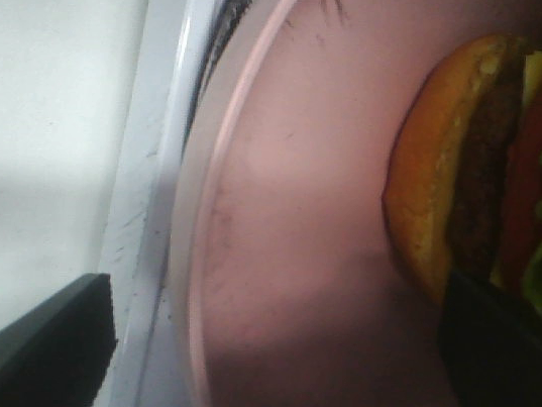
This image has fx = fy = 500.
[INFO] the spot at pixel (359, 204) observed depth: 185 mm
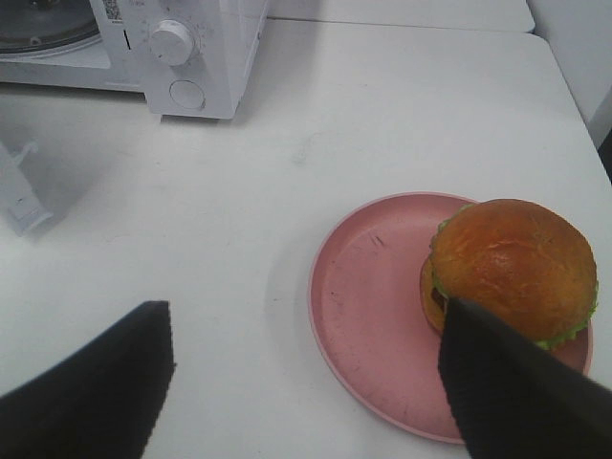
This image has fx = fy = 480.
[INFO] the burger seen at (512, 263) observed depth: 270 mm
